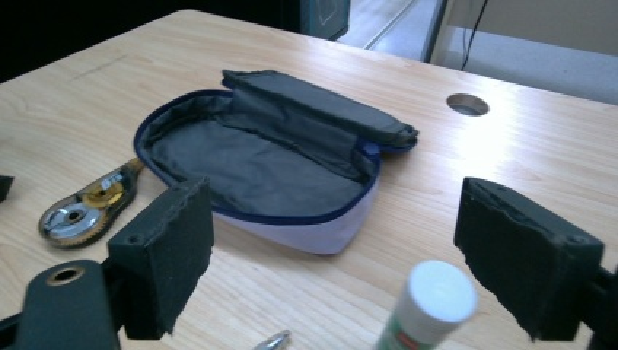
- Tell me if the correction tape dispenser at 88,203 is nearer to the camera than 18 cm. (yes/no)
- no
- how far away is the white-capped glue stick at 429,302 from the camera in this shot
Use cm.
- approx. 12.1 cm
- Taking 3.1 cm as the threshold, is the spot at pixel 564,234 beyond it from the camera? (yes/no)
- yes
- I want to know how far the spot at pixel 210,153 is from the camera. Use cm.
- approx. 30.6 cm
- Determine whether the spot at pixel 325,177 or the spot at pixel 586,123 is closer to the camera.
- the spot at pixel 325,177
